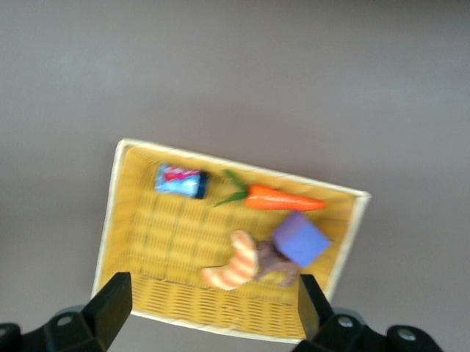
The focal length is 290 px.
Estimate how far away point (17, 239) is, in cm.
49.9
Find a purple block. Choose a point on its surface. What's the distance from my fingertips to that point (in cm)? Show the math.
Where the fingertips would meet: pixel (218, 280), depth ≈ 16.4 cm
Purple block: pixel (301, 241), depth ≈ 45.5 cm
Ahead = object depth - fingertip depth = 45.5 - 16.4 = 29.1 cm
Right of the fingertips ≈ 11.4 cm
Down from the fingertips ≈ 4.4 cm
Total distance = √(ahead² + right² + down²) = √(29.1² + 11.4² + 4.4²) = 31.6 cm
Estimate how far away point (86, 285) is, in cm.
52.2
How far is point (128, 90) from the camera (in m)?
0.460
